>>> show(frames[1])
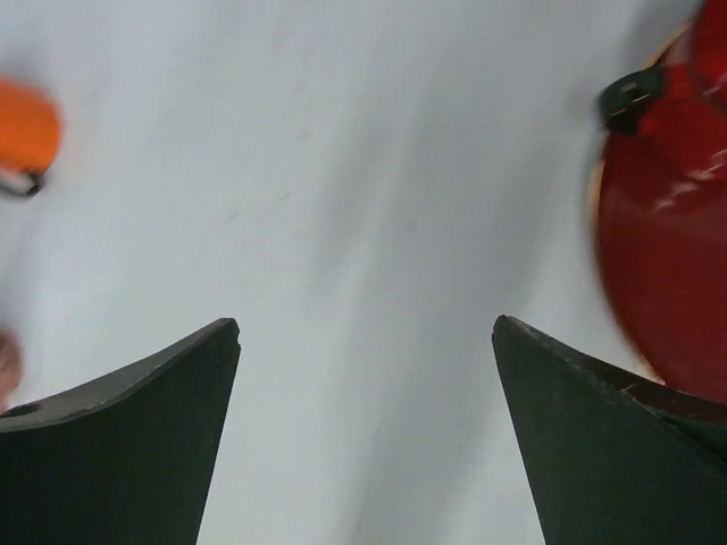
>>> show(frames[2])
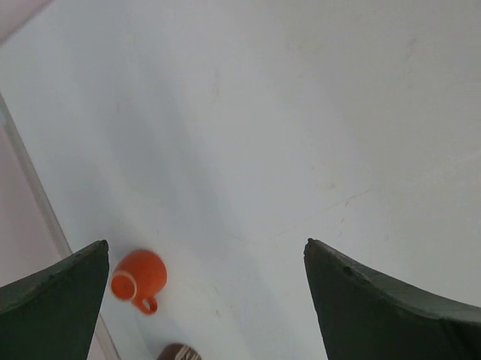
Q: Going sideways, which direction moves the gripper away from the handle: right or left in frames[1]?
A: left
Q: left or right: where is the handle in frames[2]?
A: left
